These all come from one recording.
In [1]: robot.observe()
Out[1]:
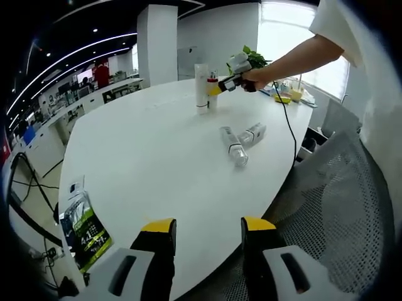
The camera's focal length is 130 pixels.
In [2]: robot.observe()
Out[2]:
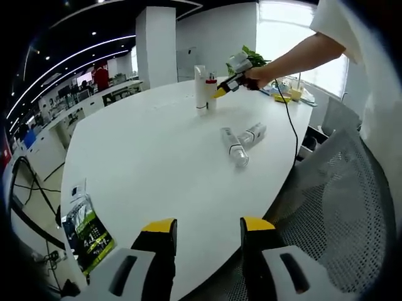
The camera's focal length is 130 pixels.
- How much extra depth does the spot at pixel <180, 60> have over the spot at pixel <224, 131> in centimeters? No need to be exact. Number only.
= 247
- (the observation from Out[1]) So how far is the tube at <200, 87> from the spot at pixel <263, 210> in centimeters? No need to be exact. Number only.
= 40
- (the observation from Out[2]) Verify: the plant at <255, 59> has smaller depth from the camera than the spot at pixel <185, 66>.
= yes
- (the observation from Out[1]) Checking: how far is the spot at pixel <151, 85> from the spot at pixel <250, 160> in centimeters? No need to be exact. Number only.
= 287
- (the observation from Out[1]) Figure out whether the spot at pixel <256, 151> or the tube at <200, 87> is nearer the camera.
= spot at pixel <256, 151>
